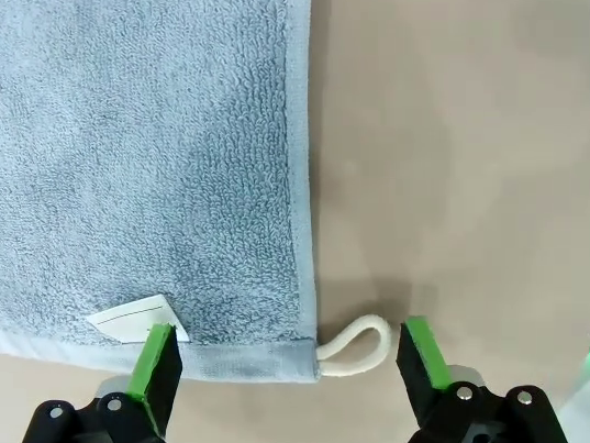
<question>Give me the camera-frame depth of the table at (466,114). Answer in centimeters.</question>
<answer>Roughly 12.2 centimeters.</answer>
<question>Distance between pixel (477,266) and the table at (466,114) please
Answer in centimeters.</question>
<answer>Roughly 5.8 centimeters.</answer>
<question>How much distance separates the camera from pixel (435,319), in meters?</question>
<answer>Roughly 0.151 meters.</answer>
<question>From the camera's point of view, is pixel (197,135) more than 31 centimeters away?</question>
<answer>No.</answer>
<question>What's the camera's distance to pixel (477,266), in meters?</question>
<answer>Roughly 0.142 meters.</answer>
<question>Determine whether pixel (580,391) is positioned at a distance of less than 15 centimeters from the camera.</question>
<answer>No.</answer>
